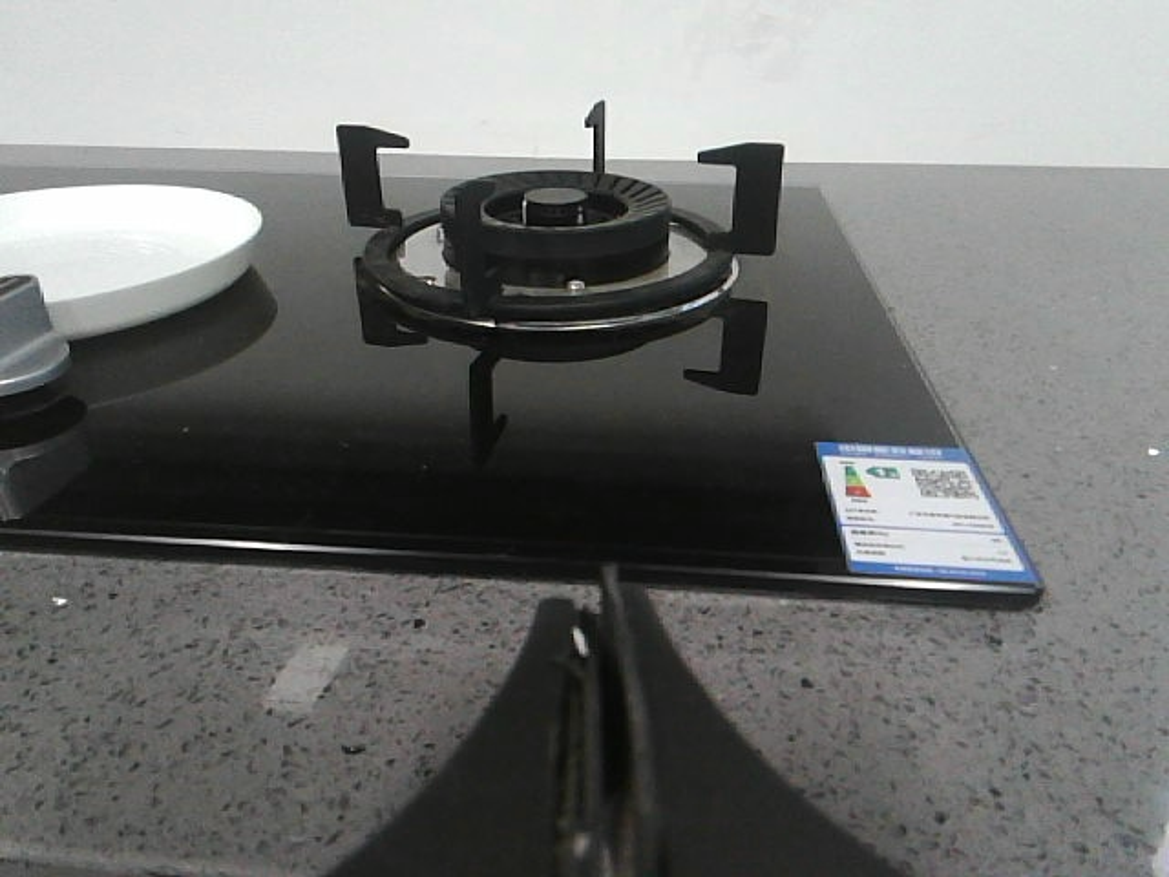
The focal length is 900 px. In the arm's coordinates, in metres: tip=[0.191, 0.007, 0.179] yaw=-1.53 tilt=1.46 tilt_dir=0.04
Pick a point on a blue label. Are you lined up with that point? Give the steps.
Blue label: at (921, 512)
Spot straight below the gripper: below the image
Gap right in the image ≈ 0.090 m
Gap up in the image ≈ 0.122 m
Image right, in the arm's axes = (cos(yaw), sin(yaw)) = (cos(-1.53), sin(-1.53)) = (0.041, -0.999)
Image up, in the arm's axes = (-sin(yaw), cos(yaw)) = (0.999, 0.041)
Move = gap right × image right + gap up × image up = 0.090 × (0.041, -0.999) + 0.122 × (0.999, 0.041) = (0.126, -0.085) m
New position = tip + move = (0.191, 0.007) + (0.126, -0.085) = (0.317, -0.078) m
Distance to move = √(0.126² + (-0.085)²) = 0.152 m
Lined up (within 0.02 m)? 0.152 ≥ 0.02, so no
